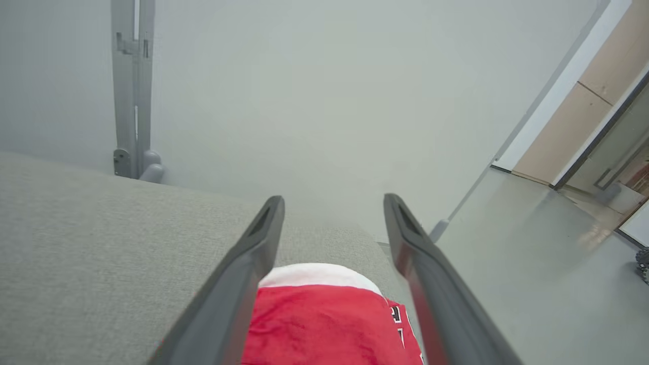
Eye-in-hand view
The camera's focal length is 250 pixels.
the metal post near (130,102) camera range (cm) = 56.0
the spot at (106,138) depth (from camera) (cm) = 58.9
the spot at (213,250) observed depth (cm) = 29.6
closest to lens, the spot at (47,222) or the spot at (376,263) = spot at (47,222)
the spot at (158,268) z-depth (cm) = 25.2
the spot at (196,304) distance to camera (cm) = 6.0
depth of the spot at (452,286) (cm) = 6.5
